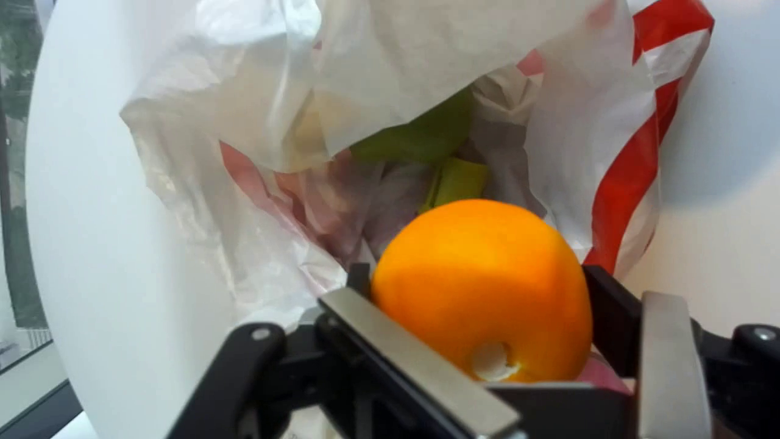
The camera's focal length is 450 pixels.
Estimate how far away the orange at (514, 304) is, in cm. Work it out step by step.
Actual span: about 6.9 cm
Endpoints: (407, 225), (586, 358)
Apparent span = sqrt((586 - 407)^2 + (358 - 225)^2) = 223 px
Depth = focal length * actual span / apparent span = 450 * 6.9 / 223 = 13.9 cm
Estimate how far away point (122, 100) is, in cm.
40.5
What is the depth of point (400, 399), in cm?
8.5
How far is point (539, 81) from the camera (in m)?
0.26
